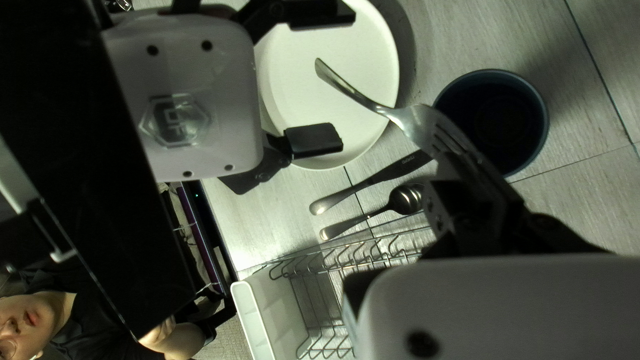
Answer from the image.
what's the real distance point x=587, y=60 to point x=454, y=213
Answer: 351 mm.
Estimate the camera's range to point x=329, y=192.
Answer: 547 mm.
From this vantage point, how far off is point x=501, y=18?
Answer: 393 mm.
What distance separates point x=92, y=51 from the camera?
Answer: 105 mm.
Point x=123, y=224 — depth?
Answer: 150 mm.
